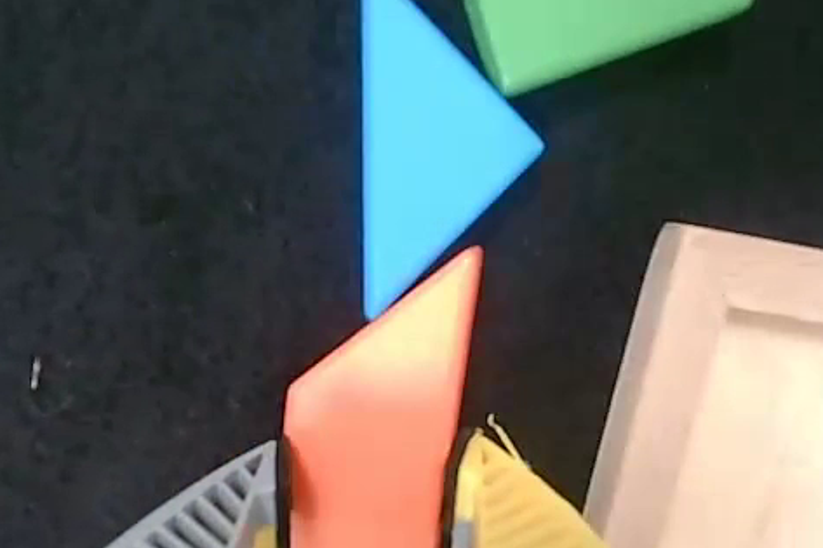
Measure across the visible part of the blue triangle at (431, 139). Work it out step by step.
Actual span ~ 2.3 cm
Edges: (363, 140), (540, 138)
Apparent span = sqrt((540 - 363)**2 + (140 - 138)**2) = 177 px
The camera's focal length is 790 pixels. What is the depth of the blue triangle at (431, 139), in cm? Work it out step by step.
Depth = focal length * actual span / apparent span = 790 * 2.3 / 177 = 10.3 cm
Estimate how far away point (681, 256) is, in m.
0.11
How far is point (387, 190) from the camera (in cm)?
10.6
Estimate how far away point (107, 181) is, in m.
0.11
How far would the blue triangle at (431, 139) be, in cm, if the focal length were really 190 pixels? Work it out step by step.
Depth = focal length * actual span / apparent span = 190 * 2.3 / 177 = 2.5 cm
